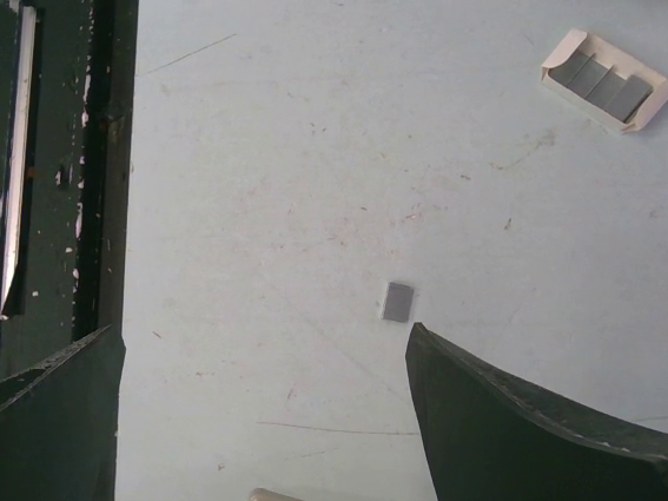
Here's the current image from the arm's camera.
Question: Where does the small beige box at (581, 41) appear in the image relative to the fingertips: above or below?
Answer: Above.

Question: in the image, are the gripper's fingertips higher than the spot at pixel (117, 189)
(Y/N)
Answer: N.

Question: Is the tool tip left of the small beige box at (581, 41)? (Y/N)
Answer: Y.

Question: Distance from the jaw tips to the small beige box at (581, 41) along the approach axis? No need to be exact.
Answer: 20 cm.

